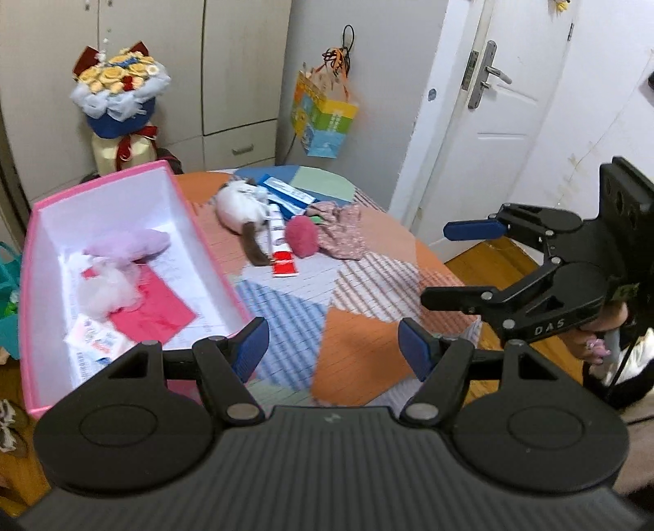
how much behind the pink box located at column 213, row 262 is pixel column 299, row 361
0.053m.
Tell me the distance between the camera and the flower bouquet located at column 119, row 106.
0.506m.
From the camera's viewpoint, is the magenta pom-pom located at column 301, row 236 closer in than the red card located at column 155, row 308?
Nope.
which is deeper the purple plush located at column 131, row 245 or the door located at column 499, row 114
The door.
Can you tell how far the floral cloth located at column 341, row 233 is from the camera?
0.431m.
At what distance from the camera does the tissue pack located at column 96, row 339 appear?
0.244m.
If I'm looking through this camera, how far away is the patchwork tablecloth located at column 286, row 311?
0.359m.
